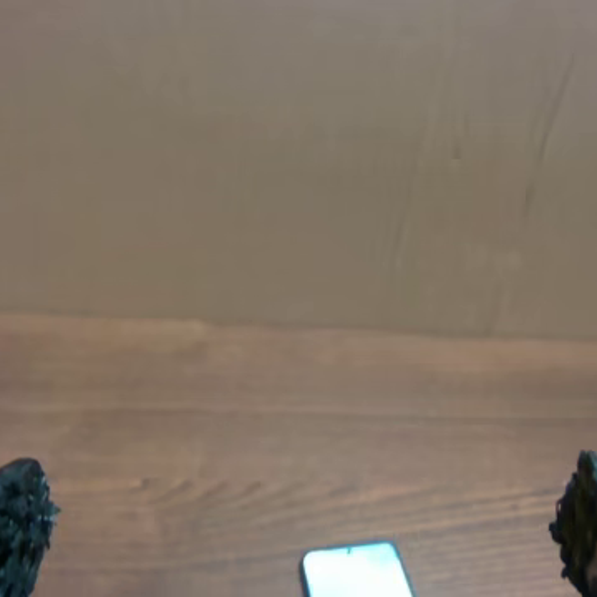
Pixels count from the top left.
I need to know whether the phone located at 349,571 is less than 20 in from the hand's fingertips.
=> yes
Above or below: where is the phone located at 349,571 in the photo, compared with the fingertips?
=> below
